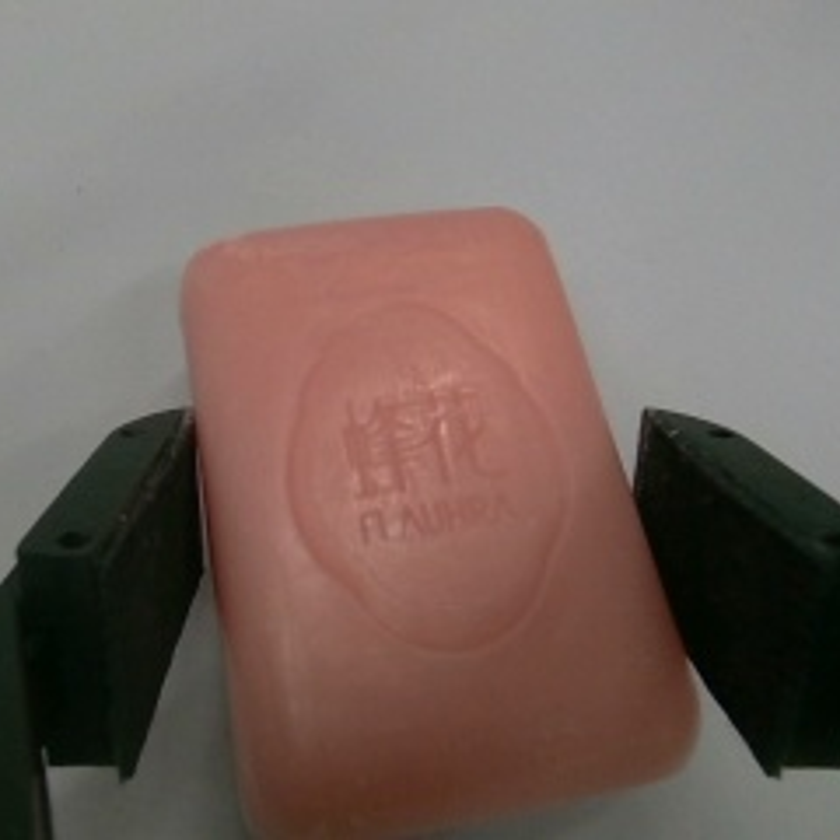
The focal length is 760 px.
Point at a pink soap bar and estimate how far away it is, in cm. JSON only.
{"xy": [463, 687], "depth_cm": 7.5}
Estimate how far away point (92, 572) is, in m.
0.065
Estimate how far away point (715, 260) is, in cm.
13.8
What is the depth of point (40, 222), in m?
0.133
